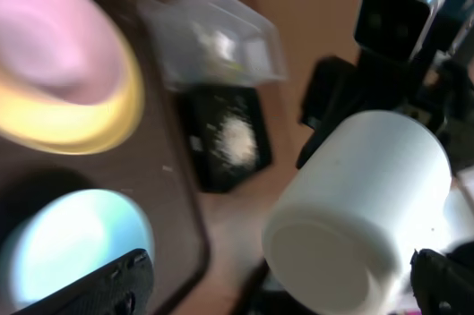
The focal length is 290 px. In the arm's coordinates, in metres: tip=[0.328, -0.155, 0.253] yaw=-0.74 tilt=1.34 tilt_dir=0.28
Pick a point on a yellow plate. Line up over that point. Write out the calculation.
Yellow plate: at (56, 126)
Going straight down, the gripper lands: left of the picture
Error right in the picture ≈ 0.032 m
Error up in the picture ≈ 0.154 m
Picture right, in the arm's axes = (cos(yaw), sin(yaw)) = (cos(-0.74), sin(-0.74)) = (0.738, -0.674)
Picture up, in the arm's axes = (-sin(yaw), cos(yaw)) = (0.674, 0.738)
Move = error right × picture right + error up × picture up = 0.032 × (0.738, -0.674) + 0.154 × (0.674, 0.738) = (0.127, 0.092) m
New position = tip + move = (0.328, -0.155) + (0.127, 0.092) = (0.455, -0.063) m
Distance to move = √(0.127² + 0.092²) = 0.157 m
Lined up to begin with (within 0.02 m)? 0.157 ≥ 0.02, so no
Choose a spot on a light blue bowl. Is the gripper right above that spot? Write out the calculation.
Light blue bowl: at (90, 227)
Going straight down, the gripper lands: left of the picture
Error right in the picture ≈ 0.096 m
Error up in the picture ≈ 0.069 m
Picture right, in the arm's axes = (cos(yaw), sin(yaw)) = (cos(-0.74), sin(-0.74)) = (0.738, -0.674)
Picture up, in the arm's axes = (-sin(yaw), cos(yaw)) = (0.674, 0.738)
Move = error right × picture right + error up × picture up = 0.096 × (0.738, -0.674) + 0.069 × (0.674, 0.738) = (0.117, -0.014) m
New position = tip + move = (0.328, -0.155) + (0.117, -0.014) = (0.445, -0.169) m
Distance to move = √(0.117² + (-0.014)²) = 0.118 m
Lined up (within 0.02 m)? 0.118 ≥ 0.02, so no
